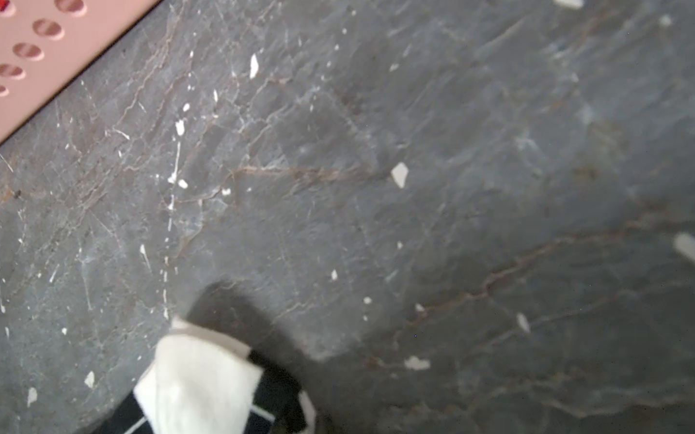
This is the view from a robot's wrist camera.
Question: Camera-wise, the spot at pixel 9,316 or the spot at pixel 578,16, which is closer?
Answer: spot at pixel 578,16

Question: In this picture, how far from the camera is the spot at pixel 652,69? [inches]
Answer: 3.1

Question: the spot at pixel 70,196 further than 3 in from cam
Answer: Yes.

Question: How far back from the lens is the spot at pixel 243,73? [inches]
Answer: 4.4

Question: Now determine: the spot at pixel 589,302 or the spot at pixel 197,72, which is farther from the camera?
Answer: spot at pixel 197,72

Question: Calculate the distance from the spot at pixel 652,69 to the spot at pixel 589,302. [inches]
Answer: 1.8

